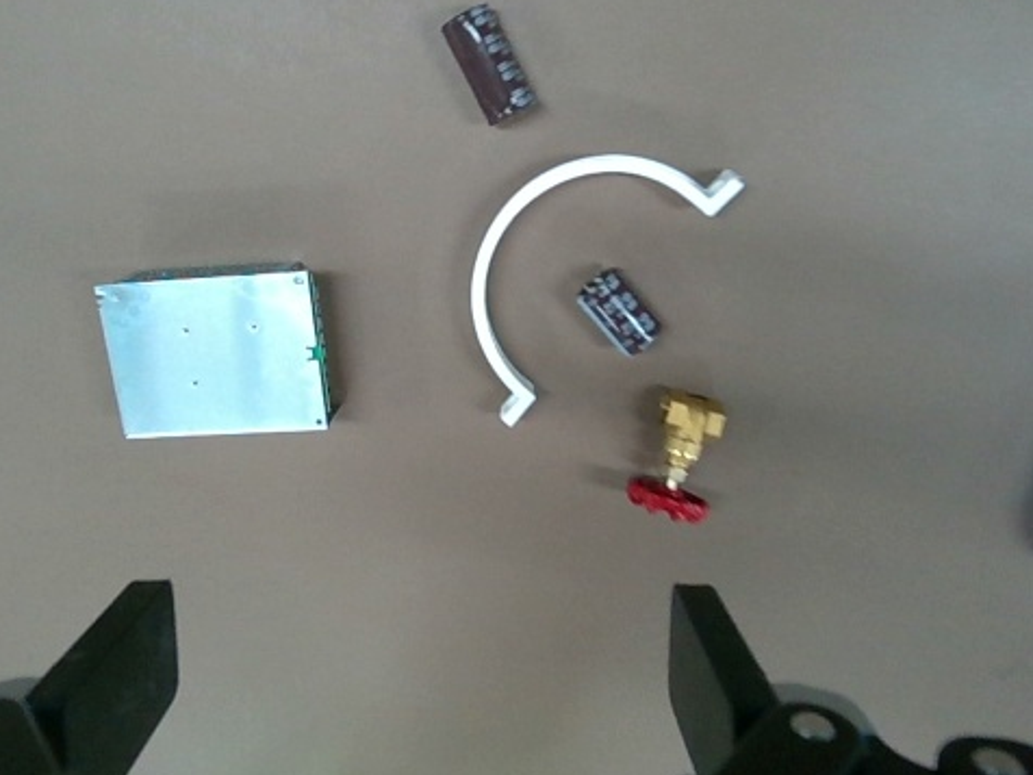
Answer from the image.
[request] If an opening were sized for the brown electrolytic capacitor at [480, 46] but the grey metal box at [215, 350] needed to pass through, would it be too narrow or too wide? Format: JSON
[reply] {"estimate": "too narrow"}
[request] Which way, right or left, should the white curved clip be pushed, as seen from the camera, to bring it to the middle of the picture? Format: JSON
[reply] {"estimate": "left"}
[request] If I'm facing the camera, should I look to my right or left of the brown electrolytic capacitor to find the brass fitting? Format: JSON
[reply] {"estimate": "left"}
[request] A tally swapped the sizes of the two items. Which item, the grey metal box at [215, 350] or the brown electrolytic capacitor, did it record as the large one? Format: JSON
[reply] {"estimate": "the brown electrolytic capacitor"}
[request] Which of the white curved clip or the brass fitting leaves more empty space between itself and the top of the image? Format: JSON
[reply] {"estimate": "the brass fitting"}
[request] Placing a thin print of this photo face up on a lightbox and looking down, which side would the grey metal box at [215, 350] appear on: right or left? Format: JSON
[reply] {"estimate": "left"}
